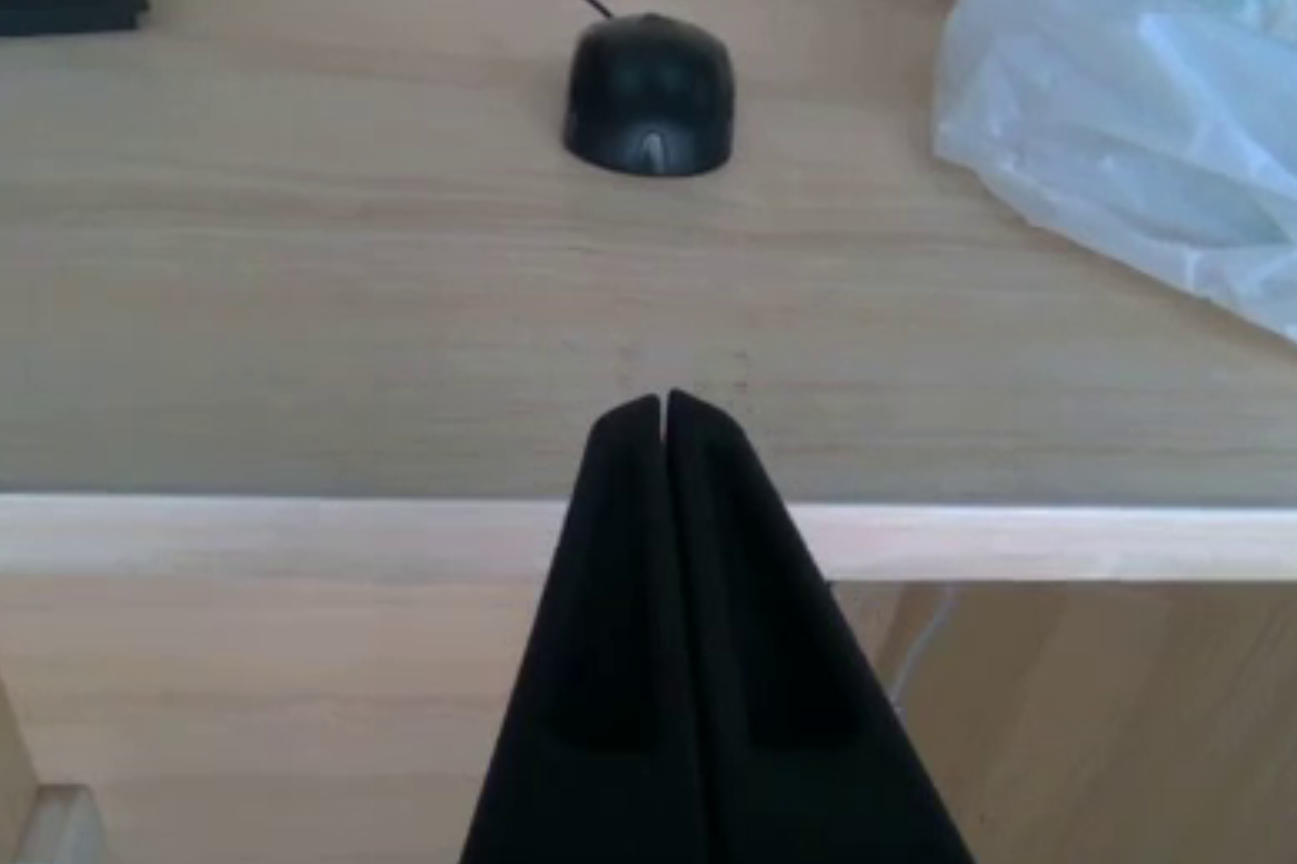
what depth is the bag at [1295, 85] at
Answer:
10.3 in
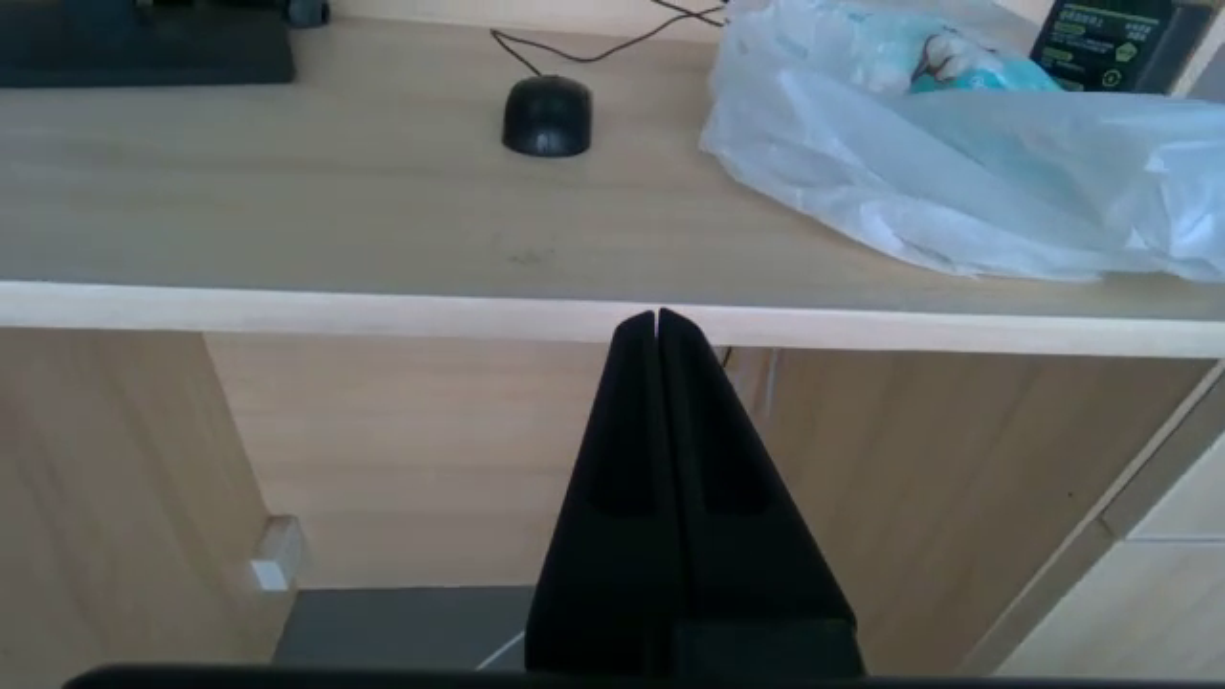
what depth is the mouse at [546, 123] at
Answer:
13.6 in
